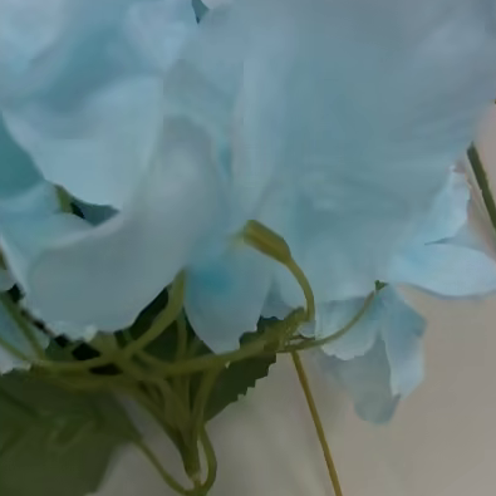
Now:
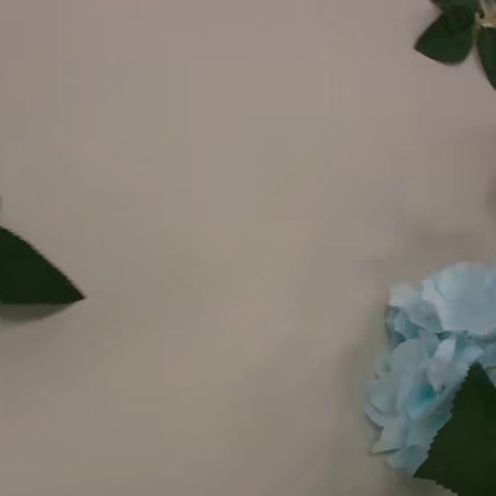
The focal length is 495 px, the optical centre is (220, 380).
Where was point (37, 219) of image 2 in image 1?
out of view
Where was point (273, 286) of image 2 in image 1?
out of view
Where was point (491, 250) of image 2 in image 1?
out of view
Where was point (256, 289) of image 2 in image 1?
out of view
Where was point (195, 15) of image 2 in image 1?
out of view
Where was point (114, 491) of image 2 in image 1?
out of view
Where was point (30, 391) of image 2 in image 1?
out of view
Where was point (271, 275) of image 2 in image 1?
out of view
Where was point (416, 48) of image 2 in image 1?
out of view
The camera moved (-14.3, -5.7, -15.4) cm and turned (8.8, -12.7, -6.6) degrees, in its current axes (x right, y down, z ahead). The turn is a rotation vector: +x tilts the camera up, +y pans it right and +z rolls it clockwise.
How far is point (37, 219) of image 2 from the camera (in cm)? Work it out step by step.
Match in image 1: out of view, so can't triangulate
Estimated depth ~ 25.7 cm
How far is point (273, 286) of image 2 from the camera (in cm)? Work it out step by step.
Match in image 1: out of view, so can't triangulate
Estimated depth ~ 30.8 cm
